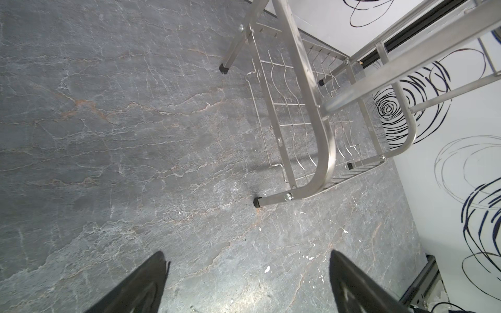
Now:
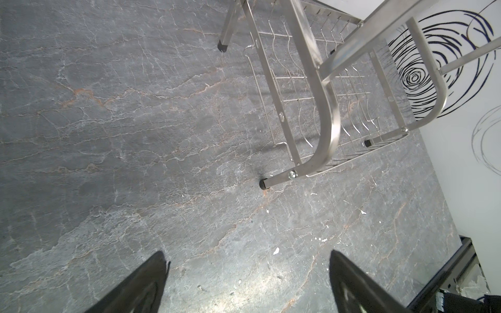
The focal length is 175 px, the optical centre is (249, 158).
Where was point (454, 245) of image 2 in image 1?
[421, 262]
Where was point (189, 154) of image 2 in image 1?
[187, 171]
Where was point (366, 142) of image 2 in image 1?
[348, 164]
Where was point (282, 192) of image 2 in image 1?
[274, 211]
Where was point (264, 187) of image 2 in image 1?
[258, 205]
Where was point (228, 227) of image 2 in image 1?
[223, 245]
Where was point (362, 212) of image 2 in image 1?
[344, 231]
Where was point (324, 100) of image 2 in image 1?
[323, 134]
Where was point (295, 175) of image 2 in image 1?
[291, 198]
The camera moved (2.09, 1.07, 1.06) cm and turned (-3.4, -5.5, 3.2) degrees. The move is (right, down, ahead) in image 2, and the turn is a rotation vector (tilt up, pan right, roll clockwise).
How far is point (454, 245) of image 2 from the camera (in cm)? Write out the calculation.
In image 1: (421, 262)
Lens distortion: small, but non-square pixels can throw off triangulation
Depth by eye ≈ 49.7 cm
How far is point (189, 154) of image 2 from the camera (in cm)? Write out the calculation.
In image 1: (187, 171)
Lens distortion: small
Corrected for the turn = (187, 171) rotated by (3.4, 5.5, -3.2) degrees = (206, 163)
Parallax in x = 206 − 189 = 17 px
Pixels from centre = 206 − 249 = -43 px
Depth = (focal length × move right − pixels from centre × move ahead) ÷ parallax = (175 × 2.09 − (-43) × 1.06) ÷ 17 = (365.75 − (-45.58)) ÷ 17 = 411.33 ÷ 17 = 24.2 cm
